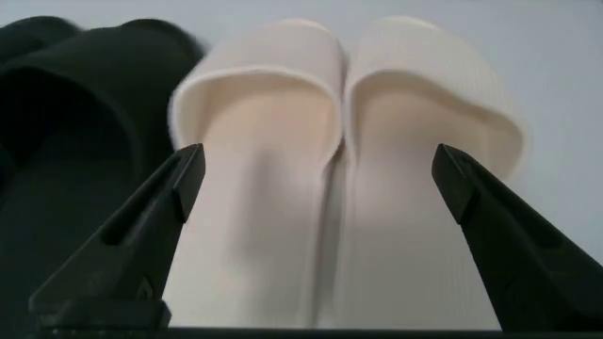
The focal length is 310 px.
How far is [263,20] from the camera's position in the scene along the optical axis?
11.10 inches

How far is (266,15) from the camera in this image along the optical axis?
11.11 inches

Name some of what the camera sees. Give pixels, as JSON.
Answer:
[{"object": "cream slippers", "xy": [400, 221]}]
